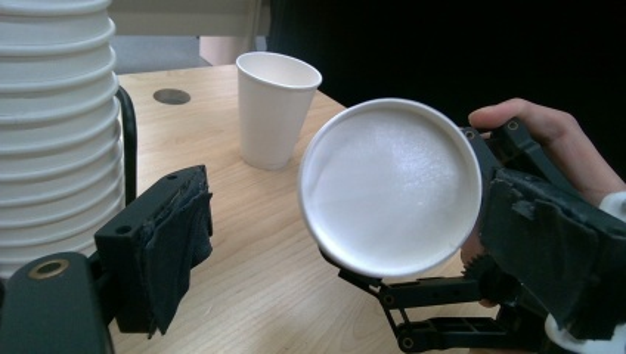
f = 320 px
Width across the cup at (272, 96), please. A rough figure will do. Reply in plain English.
Probably around 7 centimeters.

wondering how long the cup at (272, 96) is
A rough figure will do. Reply in plain English.
It's about 13 centimeters long.

From the camera, how far is the cup at (272, 96)? A rough figure will do. Reply in plain English.
The camera is 31 centimeters from the cup at (272, 96).

